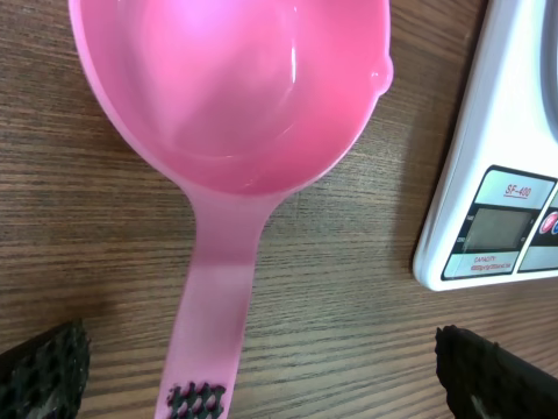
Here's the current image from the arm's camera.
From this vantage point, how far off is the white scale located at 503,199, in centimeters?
It's roughly 17.2 centimeters from the lens.

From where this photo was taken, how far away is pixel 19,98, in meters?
Roughly 0.087 meters.

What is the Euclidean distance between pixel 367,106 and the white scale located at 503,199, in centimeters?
11.1 centimeters or so.

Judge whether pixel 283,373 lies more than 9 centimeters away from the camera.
yes

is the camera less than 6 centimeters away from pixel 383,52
no

